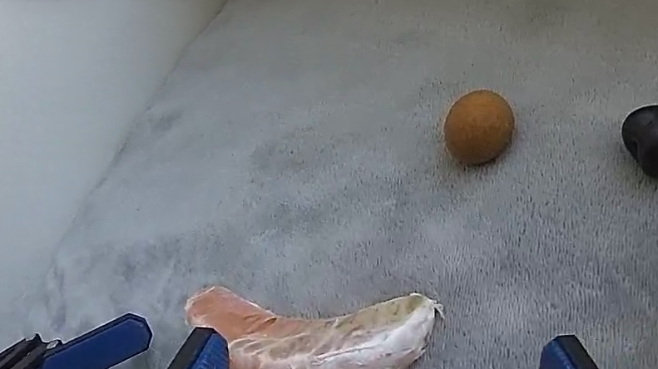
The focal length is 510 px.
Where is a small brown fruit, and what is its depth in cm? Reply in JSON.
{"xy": [479, 125], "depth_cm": 17.7}
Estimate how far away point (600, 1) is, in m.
0.194
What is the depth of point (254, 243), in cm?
22.4
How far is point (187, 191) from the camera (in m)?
0.269
